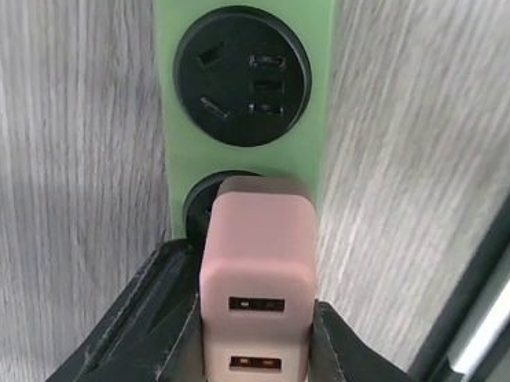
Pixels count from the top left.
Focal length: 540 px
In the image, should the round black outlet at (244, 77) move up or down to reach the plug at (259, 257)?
down

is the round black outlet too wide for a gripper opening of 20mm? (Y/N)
Y

